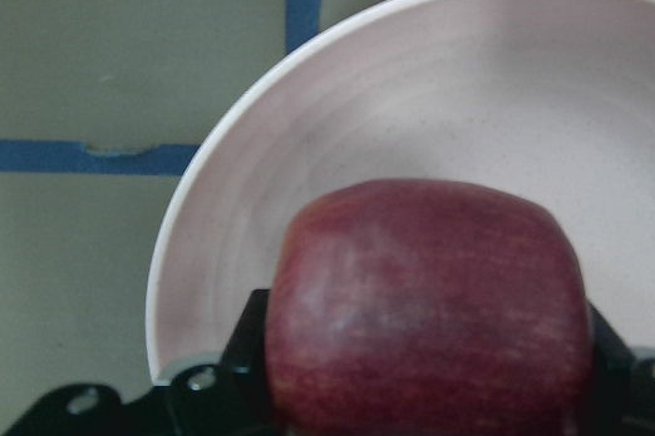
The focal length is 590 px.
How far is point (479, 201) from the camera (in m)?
0.12
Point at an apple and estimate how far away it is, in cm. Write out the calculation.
Location: (429, 343)
Edges: (266, 327), (590, 327)
Apparent size = 590 - 266 = 324 px
True size ≈ 6.1 cm
Distance from the camera = focal length × true size / apparent size = 590 × 6.1 / 324 = 11.1 cm
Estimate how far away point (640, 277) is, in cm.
18.1
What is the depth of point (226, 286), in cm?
16.9
